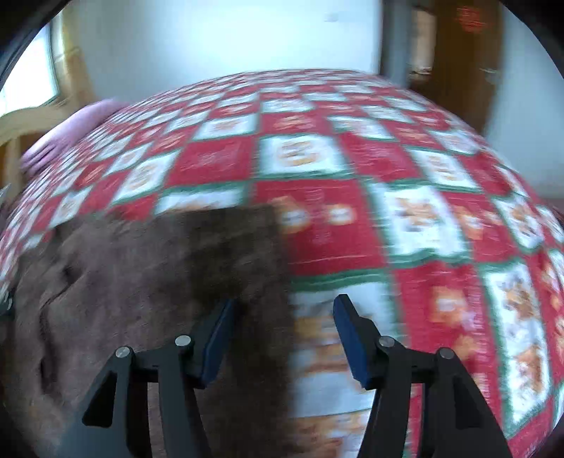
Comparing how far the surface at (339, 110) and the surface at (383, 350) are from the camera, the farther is the surface at (339, 110).
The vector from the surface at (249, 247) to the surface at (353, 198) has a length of 9.4 cm.
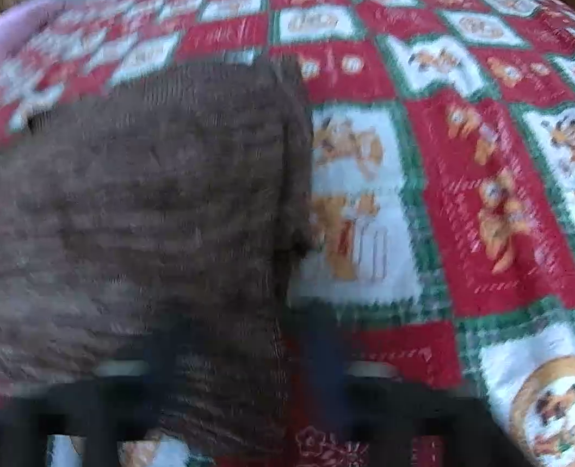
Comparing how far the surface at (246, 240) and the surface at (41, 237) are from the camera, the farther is the surface at (41, 237).
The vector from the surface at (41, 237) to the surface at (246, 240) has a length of 13.4 cm.
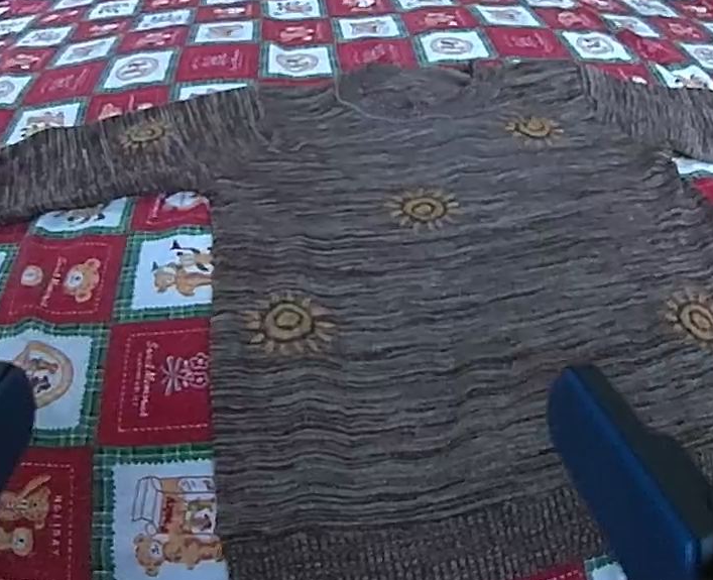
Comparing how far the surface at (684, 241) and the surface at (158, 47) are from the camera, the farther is the surface at (158, 47).
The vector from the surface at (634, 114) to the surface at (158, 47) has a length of 52.1 cm.
